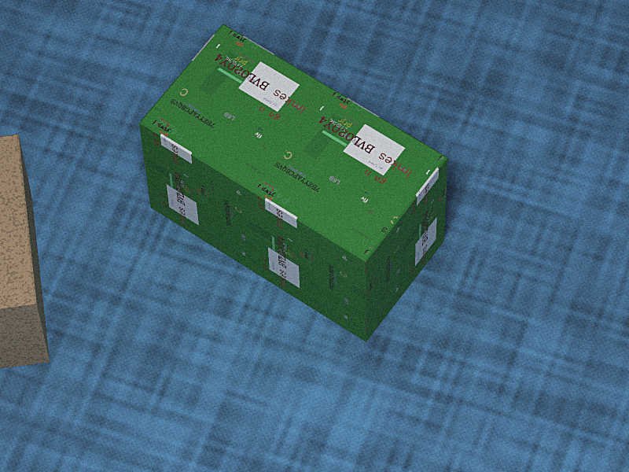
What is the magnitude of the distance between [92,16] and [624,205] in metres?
0.267

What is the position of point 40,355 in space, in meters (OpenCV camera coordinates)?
(-0.121, 0.053, 1.274)

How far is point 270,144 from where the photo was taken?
1243mm

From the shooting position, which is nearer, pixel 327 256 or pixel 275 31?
pixel 327 256

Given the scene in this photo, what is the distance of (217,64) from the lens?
1.262 m

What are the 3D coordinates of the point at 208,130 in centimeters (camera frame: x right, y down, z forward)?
(-4.6, -4.6, 124.7)

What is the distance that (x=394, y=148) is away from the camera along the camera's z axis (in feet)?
4.071

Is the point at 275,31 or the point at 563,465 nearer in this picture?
the point at 563,465

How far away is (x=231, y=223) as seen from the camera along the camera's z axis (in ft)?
4.175

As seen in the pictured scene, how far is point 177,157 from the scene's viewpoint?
125.4cm

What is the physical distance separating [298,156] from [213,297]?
0.092m

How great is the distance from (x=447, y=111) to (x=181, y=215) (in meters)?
0.136

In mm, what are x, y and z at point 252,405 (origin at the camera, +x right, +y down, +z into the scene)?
(-27, 74, 1270)

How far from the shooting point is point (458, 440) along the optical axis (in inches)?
49.62

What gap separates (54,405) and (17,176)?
0.102m

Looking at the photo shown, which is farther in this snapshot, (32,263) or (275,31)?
(275,31)

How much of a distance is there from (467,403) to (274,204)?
127mm

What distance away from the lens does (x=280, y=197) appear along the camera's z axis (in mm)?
1230

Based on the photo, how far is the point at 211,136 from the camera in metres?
1.245

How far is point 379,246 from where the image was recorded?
122.1 centimetres

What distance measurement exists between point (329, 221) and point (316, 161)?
3.0 centimetres
